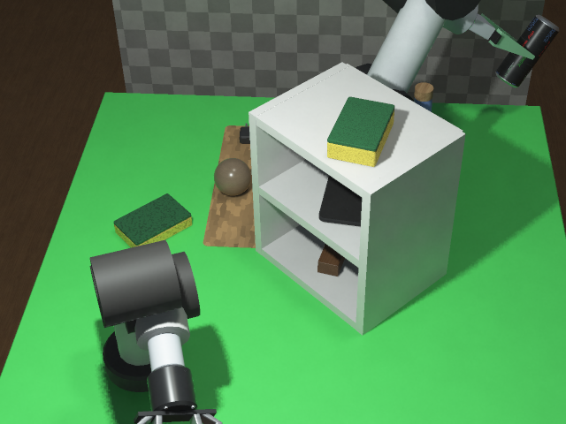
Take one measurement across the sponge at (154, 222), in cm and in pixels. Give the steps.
Physical span: about 11.8 cm
Edge pixels: (122, 239), (183, 207)
Span in the image = sqrt((183 - 122)^2 + (239 - 207)^2) = 69 px
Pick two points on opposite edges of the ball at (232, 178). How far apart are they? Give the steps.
Physical span: about 6.5 cm
Edge pixels: (232, 158), (232, 195)
Span in the image = 195 - 158 = 37 px
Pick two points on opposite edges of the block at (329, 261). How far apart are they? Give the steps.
Physical span: about 3.9 cm
Edge pixels: (319, 257), (341, 266)
Span in the image = sqrt((341 - 319)^2 + (266 - 257)^2) = 24 px
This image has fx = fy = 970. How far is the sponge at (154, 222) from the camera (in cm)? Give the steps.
Distance from the camera = focal length * physical span / span in the image = 970 * 11.8 / 69 = 165.9 cm
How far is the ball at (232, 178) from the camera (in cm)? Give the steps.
Distance from the camera = focal length * physical span / span in the image = 970 * 6.5 / 37 = 170.4 cm
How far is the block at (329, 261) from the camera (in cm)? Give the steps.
Distance from the camera = focal length * physical span / span in the image = 970 * 3.9 / 24 = 157.6 cm
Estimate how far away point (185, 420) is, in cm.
118.2
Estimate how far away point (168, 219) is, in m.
1.65
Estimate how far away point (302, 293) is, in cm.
155.0
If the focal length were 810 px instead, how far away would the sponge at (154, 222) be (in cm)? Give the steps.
Distance from the camera = focal length * physical span / span in the image = 810 * 11.8 / 69 = 138.5 cm
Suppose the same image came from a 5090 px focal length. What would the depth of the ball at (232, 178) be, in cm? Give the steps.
Distance from the camera = focal length * physical span / span in the image = 5090 * 6.5 / 37 = 894.2 cm
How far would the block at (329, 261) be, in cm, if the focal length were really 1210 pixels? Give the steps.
Distance from the camera = focal length * physical span / span in the image = 1210 * 3.9 / 24 = 196.6 cm
